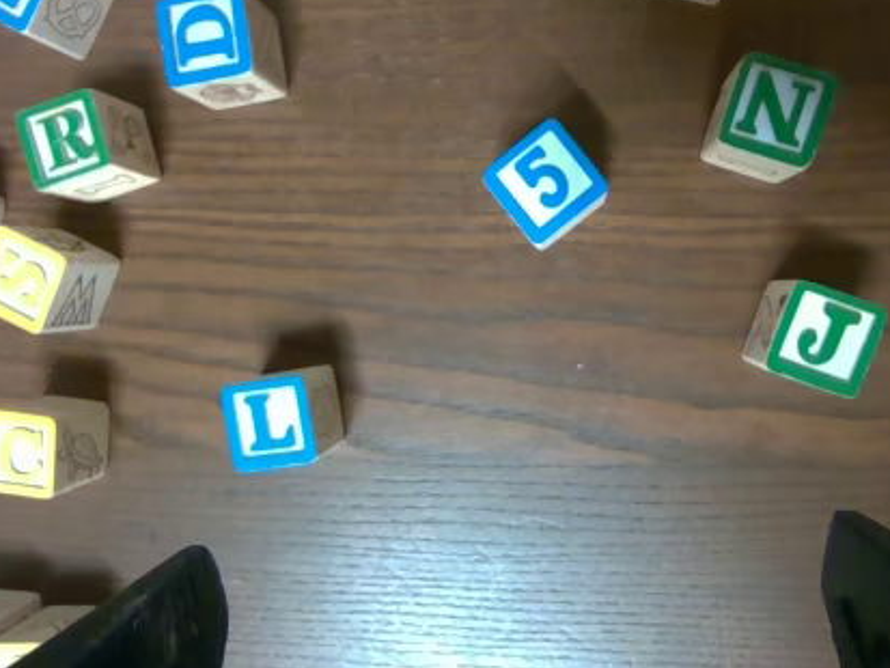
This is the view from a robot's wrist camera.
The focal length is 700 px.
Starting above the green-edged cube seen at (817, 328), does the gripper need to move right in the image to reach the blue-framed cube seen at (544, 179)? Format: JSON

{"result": "no"}

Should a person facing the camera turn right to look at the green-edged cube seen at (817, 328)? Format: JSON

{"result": "no"}

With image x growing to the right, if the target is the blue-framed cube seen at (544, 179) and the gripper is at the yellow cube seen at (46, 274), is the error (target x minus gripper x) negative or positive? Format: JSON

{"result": "positive"}

